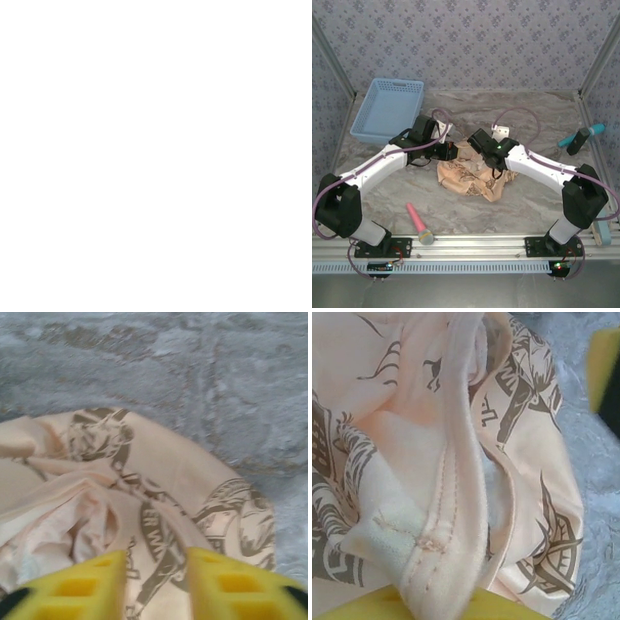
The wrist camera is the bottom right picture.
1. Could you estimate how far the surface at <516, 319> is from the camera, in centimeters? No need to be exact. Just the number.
35
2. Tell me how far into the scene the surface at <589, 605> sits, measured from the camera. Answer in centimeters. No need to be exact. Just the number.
36
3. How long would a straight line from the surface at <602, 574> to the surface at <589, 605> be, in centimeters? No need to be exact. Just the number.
3
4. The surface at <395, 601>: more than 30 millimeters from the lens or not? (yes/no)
Yes
